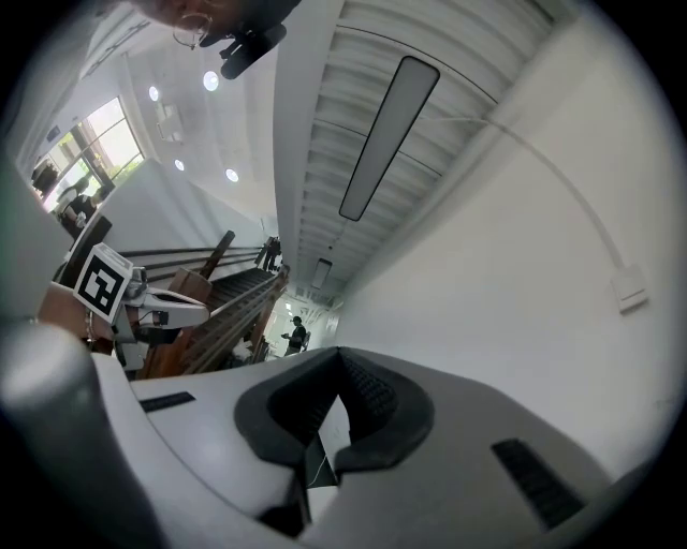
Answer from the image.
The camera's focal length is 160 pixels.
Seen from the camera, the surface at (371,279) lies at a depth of 205 cm.
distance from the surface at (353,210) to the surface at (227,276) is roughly 332 cm
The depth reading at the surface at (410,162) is 115 cm.
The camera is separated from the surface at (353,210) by 133 cm.
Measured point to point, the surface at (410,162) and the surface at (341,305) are 264 cm apart.
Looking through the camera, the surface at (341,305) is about 318 cm away.
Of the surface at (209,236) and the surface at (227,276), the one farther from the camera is the surface at (227,276).
